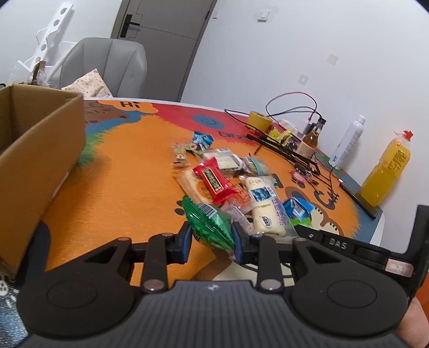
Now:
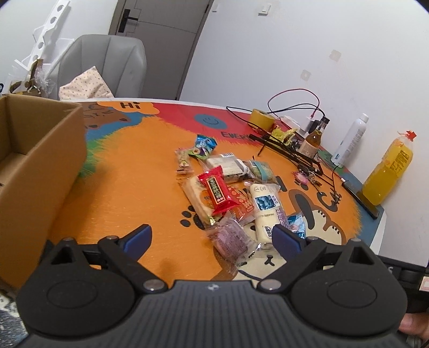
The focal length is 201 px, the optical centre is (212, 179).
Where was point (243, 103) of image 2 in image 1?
[242, 107]
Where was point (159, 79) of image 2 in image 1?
[160, 84]
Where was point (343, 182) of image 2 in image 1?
[341, 183]
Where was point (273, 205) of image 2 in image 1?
[269, 196]
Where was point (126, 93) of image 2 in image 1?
[127, 95]
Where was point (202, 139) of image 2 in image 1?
[199, 135]
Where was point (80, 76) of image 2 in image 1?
[81, 78]
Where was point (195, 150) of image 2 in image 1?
[191, 146]
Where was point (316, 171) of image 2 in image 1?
[313, 171]
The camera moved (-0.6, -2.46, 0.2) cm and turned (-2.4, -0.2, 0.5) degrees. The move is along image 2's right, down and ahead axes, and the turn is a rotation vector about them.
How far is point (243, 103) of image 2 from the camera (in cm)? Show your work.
Match in image 1: (242, 107)
Lens distortion: too large to triangulate
Depth by eye ≈ 126.8 cm
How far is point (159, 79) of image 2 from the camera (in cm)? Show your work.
Match in image 1: (160, 84)
Lens distortion: too large to triangulate
Depth by eye ≈ 184.4 cm
